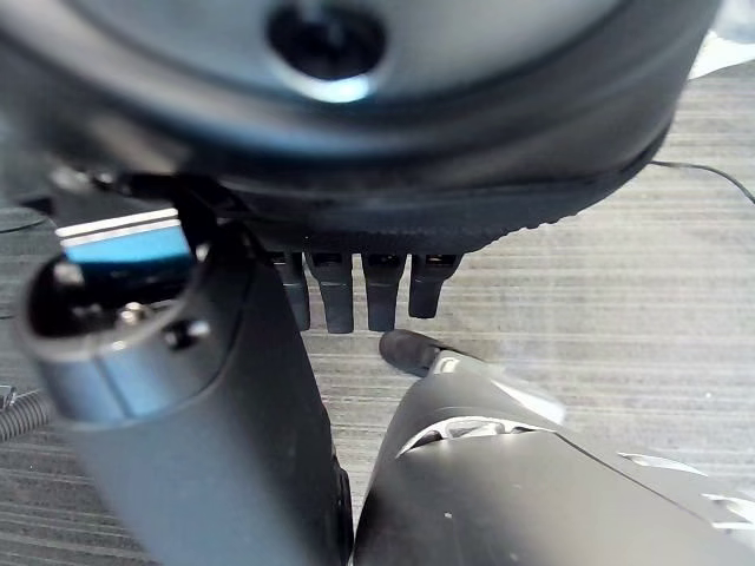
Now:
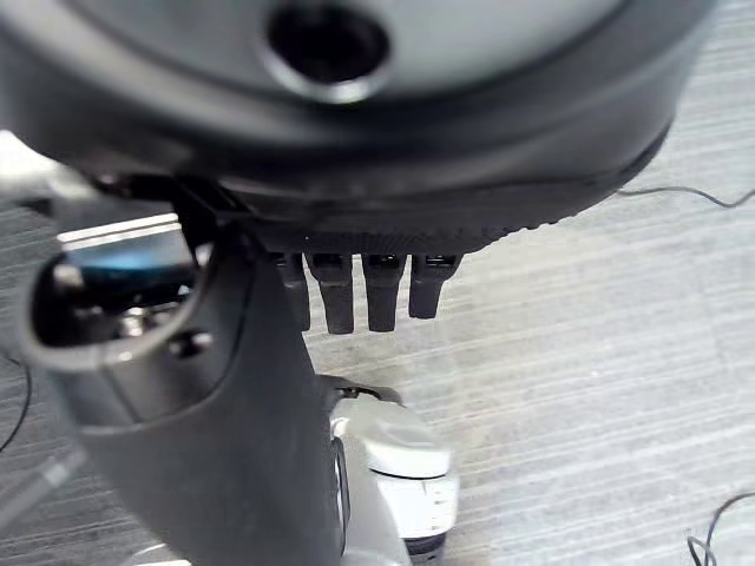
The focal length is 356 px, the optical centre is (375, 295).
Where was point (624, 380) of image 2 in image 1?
[741, 410]
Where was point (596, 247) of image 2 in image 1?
[733, 262]
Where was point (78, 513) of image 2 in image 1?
hidden
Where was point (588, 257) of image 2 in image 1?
[722, 271]
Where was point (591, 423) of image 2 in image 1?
[695, 449]
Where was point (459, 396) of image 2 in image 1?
[552, 386]
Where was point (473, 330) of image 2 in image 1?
[580, 322]
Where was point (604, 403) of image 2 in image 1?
[713, 430]
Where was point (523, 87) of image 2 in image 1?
on the gripper
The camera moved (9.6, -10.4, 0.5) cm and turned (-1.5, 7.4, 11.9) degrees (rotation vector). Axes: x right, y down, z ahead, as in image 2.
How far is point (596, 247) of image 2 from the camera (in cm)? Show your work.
In image 1: (733, 262)
Lens distortion: small
Without the rotation = (733, 262) rotated by (1.5, -7.4, -11.9) degrees = (639, 195)
Shift in y = 195 - 247 = -52 px
Pixels from centre = 195 - 295 = -100 px
Depth = (focal length × move down - pixels from centre × move ahead) / shift = (356 × (-10.4) - (-100) × 0.5) / (-52) = (-3702.4 - (-50)) / (-52) = -3652.4 / (-52) = 70.2 cm
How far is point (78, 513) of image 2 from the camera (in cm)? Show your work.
In image 1: hidden, so can't triangulate
Estimated depth ≈ 66.1 cm
